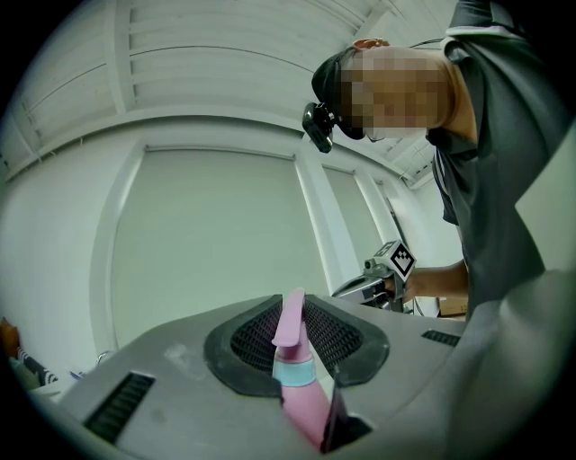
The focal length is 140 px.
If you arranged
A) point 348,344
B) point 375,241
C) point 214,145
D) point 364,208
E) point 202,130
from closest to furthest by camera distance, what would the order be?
point 348,344, point 202,130, point 214,145, point 375,241, point 364,208

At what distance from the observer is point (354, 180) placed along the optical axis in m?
1.732

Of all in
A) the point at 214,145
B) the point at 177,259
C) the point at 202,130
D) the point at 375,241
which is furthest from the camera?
the point at 375,241

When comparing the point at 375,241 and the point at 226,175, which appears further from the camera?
the point at 375,241

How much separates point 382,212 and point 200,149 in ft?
6.797

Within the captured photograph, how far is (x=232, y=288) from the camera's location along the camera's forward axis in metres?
0.751

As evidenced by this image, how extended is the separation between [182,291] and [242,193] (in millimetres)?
795

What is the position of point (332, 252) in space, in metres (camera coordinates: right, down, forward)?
(0.321, 0.164, 0.966)

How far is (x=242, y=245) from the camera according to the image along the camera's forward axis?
875 mm

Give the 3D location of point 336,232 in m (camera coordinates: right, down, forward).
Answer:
(0.360, 0.019, 1.005)

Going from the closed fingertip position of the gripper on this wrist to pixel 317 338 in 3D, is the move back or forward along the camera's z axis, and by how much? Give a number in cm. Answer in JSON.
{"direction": "back", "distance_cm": 2.4}

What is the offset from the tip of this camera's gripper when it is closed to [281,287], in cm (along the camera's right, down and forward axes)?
(-5.9, 33.0, 75.5)

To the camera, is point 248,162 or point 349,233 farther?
point 349,233

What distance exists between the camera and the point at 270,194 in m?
1.112

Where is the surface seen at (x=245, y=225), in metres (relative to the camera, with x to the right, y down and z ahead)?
(-0.308, -0.033, 0.935)

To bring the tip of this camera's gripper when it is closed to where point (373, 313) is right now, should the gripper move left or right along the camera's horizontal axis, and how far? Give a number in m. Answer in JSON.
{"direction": "right", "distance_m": 0.046}

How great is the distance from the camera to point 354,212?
1440mm

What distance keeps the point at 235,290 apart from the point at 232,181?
81.7cm

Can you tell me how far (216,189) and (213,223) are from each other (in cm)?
28.9

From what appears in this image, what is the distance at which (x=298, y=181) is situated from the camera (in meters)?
1.292

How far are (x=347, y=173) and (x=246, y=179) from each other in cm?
139.6

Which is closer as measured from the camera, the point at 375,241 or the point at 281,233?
the point at 281,233

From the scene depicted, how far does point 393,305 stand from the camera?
210 mm

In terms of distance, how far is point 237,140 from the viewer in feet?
3.541

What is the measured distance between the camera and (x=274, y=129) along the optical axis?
47.35 inches

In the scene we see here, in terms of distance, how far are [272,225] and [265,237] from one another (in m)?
0.117

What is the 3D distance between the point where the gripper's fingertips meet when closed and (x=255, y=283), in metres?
0.792
